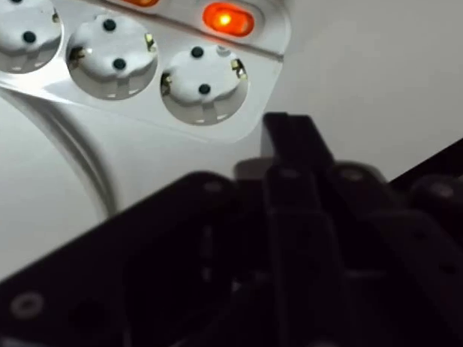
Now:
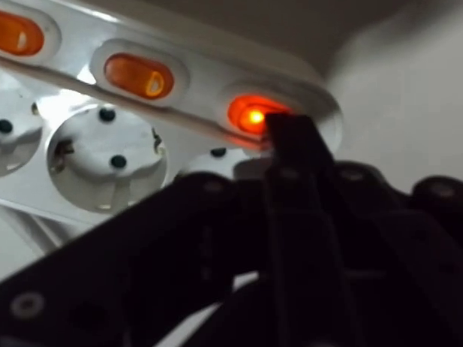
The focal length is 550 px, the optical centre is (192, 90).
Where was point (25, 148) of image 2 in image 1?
[46, 53]
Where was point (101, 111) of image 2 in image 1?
[105, 23]
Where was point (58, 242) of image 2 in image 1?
[71, 139]
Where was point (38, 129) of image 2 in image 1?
[57, 38]
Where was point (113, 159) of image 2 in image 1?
[115, 62]
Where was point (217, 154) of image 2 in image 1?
[196, 55]
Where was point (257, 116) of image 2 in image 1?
[225, 18]
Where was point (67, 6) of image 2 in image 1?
out of view
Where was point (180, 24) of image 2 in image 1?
out of view
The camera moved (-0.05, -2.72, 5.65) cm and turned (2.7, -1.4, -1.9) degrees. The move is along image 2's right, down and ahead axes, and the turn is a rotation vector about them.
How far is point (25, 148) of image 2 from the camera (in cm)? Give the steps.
In image 1: (46, 53)
Lens distortion: small
Without the rotation = (46, 53) rotated by (-2.7, 1.4, 1.9) degrees = (61, 75)
Shift in y = 75 - 148 = -73 px
Pixels from centre = 75 - 90 = -15 px
Depth = (focal length × move down - pixels from centre × move ahead) / shift = (550 × (-2.72) - (-15) × 5.65) / (-73) = (-1496 - (-84.75)) / (-73) = -1411.25 / (-73) = 19.3 cm
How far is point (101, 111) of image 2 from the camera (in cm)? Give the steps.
In image 1: (105, 23)
Lens distortion: small
Without the rotation = (105, 23) rotated by (-2.7, 1.4, 1.9) degrees = (121, 47)
Shift in y = 47 - 111 = -64 px
Pixels from centre = 47 - 90 = -43 px
Depth = (focal length × move down - pixels from centre × move ahead) / shift = (550 × (-2.72) - (-43) × 5.65) / (-64) = (-1496 - (-242.95)) / (-64) = -1253.05 / (-64) = 19.6 cm
